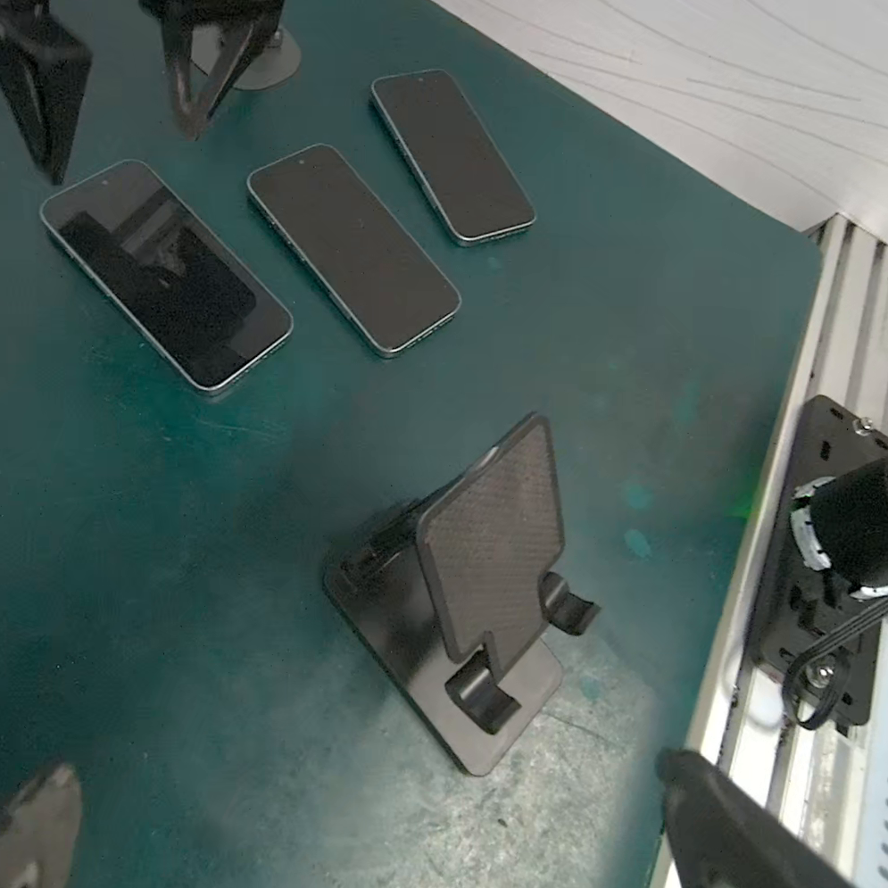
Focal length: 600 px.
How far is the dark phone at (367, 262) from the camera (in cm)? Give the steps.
Real size ≈ 14.5 cm
Opposite edges: (281, 159), (426, 333)
Apparent size = sqrt((426 - 281)^2 + (333 - 159)^2) = 226 px
Depth = focal length * real size / apparent size = 600 * 14.5 / 226 = 38.5 cm
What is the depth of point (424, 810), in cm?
26.6
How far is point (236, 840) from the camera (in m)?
0.246
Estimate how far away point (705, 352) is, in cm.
41.7
